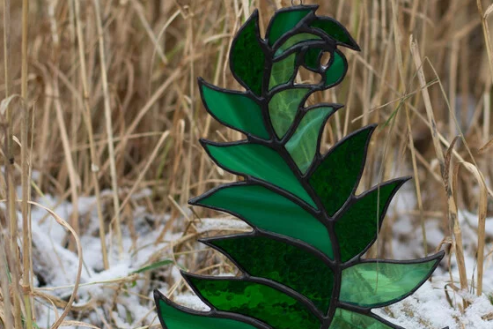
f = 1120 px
Question: Give the true size of the dark green glass panel located at x=268, y=213 along its longest axis.
Answer: 10.0 centimetres.

Question: What's the distance from my viewpoint to the dark green glass panel located at x=268, y=213?
Answer: 78.8 centimetres.

